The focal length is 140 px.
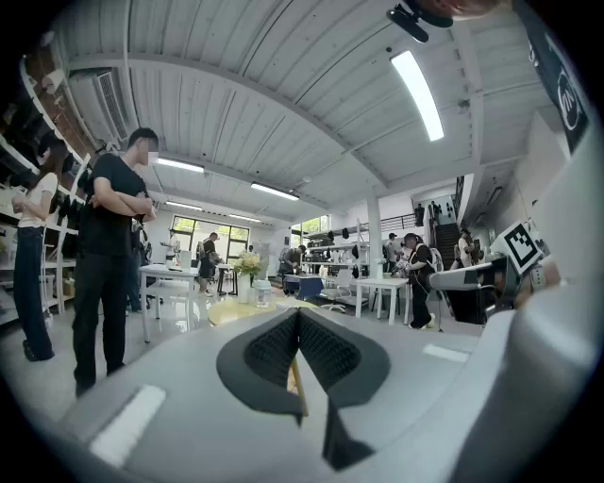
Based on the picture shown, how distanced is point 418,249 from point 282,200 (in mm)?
3846

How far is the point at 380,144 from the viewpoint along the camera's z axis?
6.573 ft

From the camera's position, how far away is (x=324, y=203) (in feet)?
14.838

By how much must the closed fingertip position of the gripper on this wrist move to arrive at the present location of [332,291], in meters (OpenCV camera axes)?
(0.694, 1.039, 2.674)

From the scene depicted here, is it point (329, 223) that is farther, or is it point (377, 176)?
point (329, 223)

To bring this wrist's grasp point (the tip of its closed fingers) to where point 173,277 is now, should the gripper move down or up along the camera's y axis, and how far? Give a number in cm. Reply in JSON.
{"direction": "down", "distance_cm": 34.3}

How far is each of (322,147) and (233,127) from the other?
1523mm

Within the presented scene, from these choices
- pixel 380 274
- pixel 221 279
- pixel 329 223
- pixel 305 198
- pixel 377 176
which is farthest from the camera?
pixel 329 223

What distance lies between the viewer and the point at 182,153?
2.123 m

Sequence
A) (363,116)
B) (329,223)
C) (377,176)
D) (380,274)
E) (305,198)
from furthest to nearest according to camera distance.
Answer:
(329,223), (305,198), (377,176), (380,274), (363,116)

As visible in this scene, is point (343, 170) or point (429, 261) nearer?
point (429, 261)

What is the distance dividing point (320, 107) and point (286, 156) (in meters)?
1.166

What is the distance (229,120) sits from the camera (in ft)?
5.405

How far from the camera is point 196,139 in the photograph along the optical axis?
1.886m

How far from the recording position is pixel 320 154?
7.952 ft

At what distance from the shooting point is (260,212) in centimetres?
515.3

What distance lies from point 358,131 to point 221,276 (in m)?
4.372

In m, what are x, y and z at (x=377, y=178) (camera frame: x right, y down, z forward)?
(1.688, -1.286, 2.665)

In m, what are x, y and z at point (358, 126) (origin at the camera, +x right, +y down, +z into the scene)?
(0.892, -1.684, 1.712)

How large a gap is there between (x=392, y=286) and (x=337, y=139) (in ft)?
7.339

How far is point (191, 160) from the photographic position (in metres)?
2.308

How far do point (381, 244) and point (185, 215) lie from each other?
6515 mm

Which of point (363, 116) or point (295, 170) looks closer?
point (363, 116)

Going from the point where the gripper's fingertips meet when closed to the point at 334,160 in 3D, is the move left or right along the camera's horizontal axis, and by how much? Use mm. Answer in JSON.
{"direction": "right", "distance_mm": 689}

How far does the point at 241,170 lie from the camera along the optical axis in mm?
2917

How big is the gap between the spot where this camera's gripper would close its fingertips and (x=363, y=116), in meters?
2.445

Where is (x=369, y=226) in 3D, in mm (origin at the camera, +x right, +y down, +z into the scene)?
(1762, -304, 3313)
